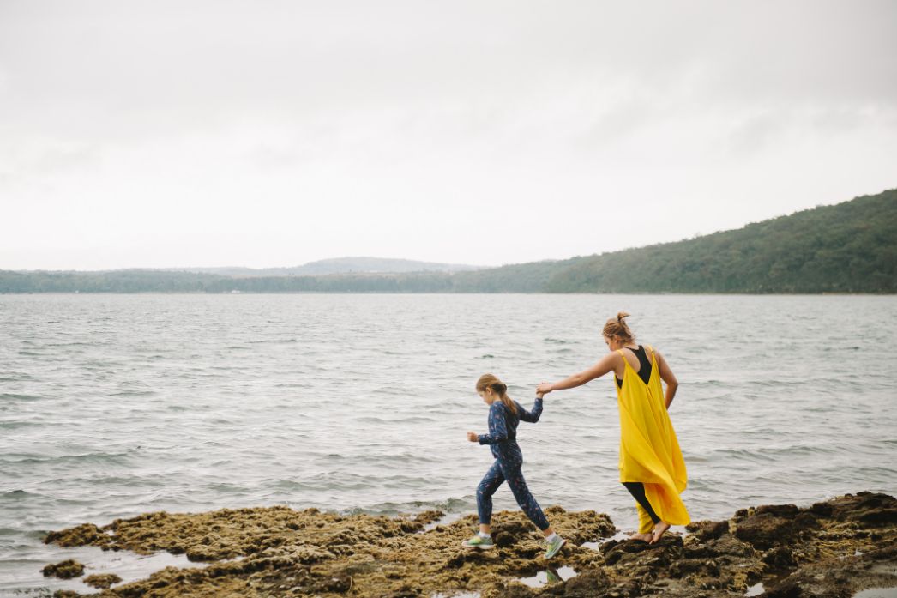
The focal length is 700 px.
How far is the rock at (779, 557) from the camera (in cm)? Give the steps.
Endpoints: (761, 561), (796, 561)
Real size: about 35.9 cm
Size in pixels = 796 - 761 = 35 px
Depth = focal length * real size / size in pixels = 700 * 35.9 / 35 = 718.0 cm
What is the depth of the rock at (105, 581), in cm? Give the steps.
Endpoints: (82, 581), (122, 580)
Real size: about 40.7 cm
Size in pixels = sqrt((122 - 82)^2 + (581 - 580)^2) = 40 px
Depth = focal length * real size / size in pixels = 700 * 40.7 / 40 = 712.3 cm
